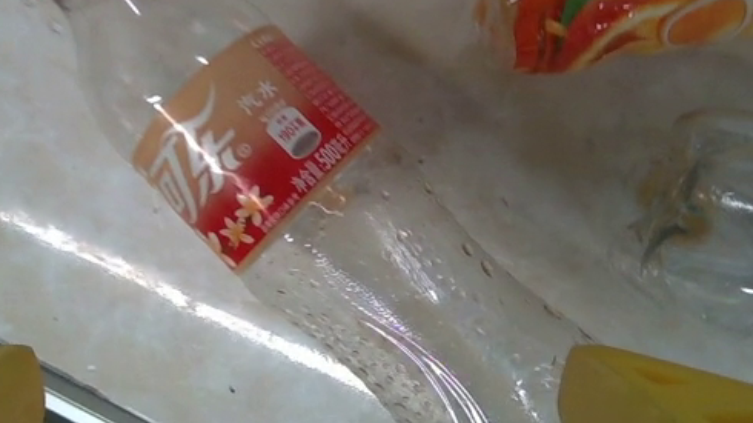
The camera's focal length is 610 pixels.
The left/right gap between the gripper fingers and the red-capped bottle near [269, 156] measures 0.008 metres left.
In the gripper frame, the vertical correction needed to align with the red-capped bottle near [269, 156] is 0.003 metres up.
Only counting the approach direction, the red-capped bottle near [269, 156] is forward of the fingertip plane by 0.069 metres.
